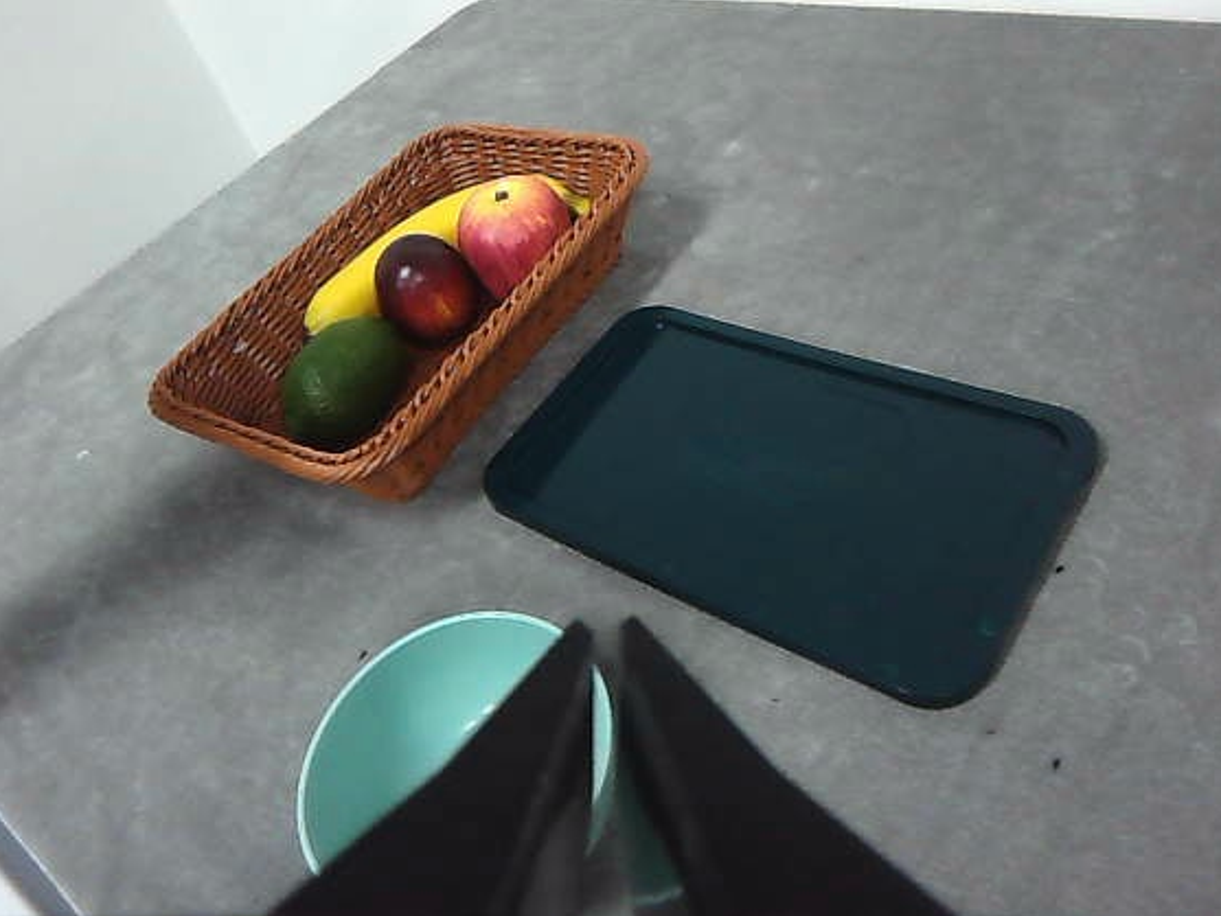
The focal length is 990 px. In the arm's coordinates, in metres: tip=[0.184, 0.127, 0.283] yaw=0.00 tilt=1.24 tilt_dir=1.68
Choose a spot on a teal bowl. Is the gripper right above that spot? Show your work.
Teal bowl: pixel (424, 693)
Where the gripper would land: below the image
Offset right in the image ≈ -0.139 m
Offset up in the image ≈ 0.153 m
Image right, in the arm's axes = (cos(yaw), sin(yaw)) = (cos(0.00), sin(0.00)) = (1.000, 0.000)
Image up, in the arm's axes = (-sin(yaw), cos(yaw)) = (0.000, 1.000)
Move = offset right × image right + offset up × image up = -0.139 × (1.000, 0.000) + 0.153 × (0.000, 1.000) = (-0.139, 0.153) m
New position = tip + move = (0.184, 0.127) + (-0.139, 0.153) = (0.045, 0.280) m
Length of the move = √((-0.139)² + 0.153²) = 0.207 m
Lined up (within 0.02 m)? 0.207 ≥ 0.02, so no
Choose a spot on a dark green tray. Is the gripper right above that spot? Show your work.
Dark green tray: pixel (862, 511)
Where the gripper would land: below the image
Offset right in the image ≈ 0.048 m
Offset up in the image ≈ 0.237 m
Image right, in the arm's axes = (cos(yaw), sin(yaw)) = (cos(0.00), sin(0.00)) = (1.000, 0.000)
Image up, in the arm's axes = (-sin(yaw), cos(yaw)) = (0.000, 1.000)
Move = offset right × image right + offset up × image up = 0.048 × (1.000, 0.000) + 0.237 × (0.000, 1.000) = (0.048, 0.237) m
New position = tip + move = (0.184, 0.127) + (0.048, 0.237) = (0.232, 0.364) m
Length of the move = √(0.048² + 0.237²) = 0.242 m
Lined up (within 0.02 m)? 0.242 ≥ 0.02, so no
